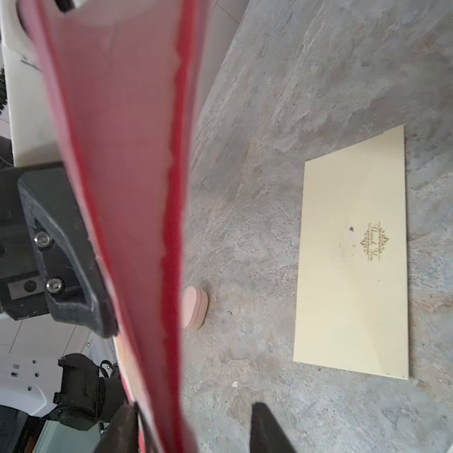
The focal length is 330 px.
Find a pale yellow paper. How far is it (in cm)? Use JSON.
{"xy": [353, 242], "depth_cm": 32.8}
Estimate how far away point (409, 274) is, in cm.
28.1
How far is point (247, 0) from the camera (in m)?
0.74
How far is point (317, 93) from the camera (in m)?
0.44
